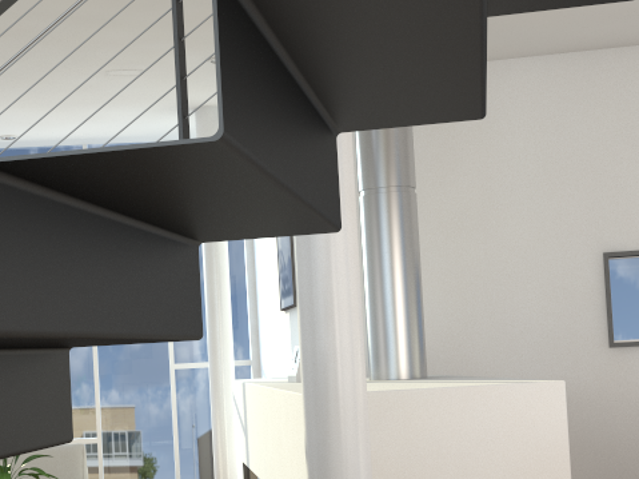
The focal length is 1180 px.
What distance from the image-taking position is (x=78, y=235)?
4.60 feet

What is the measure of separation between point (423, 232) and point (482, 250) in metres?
0.27

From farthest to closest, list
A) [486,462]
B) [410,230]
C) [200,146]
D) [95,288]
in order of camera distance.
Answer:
[410,230], [486,462], [95,288], [200,146]

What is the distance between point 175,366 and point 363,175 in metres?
3.47

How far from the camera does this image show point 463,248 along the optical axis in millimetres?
5295

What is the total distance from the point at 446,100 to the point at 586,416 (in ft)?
11.9

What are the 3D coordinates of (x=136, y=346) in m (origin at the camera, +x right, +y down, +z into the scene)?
(-1.20, 0.70, 7.66)

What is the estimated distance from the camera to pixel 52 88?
20.1 ft

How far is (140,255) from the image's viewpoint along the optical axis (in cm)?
166

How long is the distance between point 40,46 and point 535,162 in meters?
2.25

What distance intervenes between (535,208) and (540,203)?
3 centimetres

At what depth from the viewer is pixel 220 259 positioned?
6741 mm

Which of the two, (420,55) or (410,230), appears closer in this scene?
(420,55)

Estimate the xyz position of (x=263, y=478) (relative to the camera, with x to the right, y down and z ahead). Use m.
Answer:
(-0.22, 0.95, 4.66)

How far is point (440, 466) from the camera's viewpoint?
11.1 feet

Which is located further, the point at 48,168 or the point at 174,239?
the point at 174,239

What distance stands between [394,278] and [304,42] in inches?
121

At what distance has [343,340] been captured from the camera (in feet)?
8.71

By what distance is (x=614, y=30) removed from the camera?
4.98 m

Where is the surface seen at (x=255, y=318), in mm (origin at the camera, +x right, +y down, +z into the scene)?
(-420, 516, 7733)

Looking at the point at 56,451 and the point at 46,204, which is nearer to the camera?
the point at 46,204

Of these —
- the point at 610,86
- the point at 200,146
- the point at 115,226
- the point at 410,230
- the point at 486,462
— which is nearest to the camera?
the point at 200,146

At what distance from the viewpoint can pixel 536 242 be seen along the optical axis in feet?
17.2
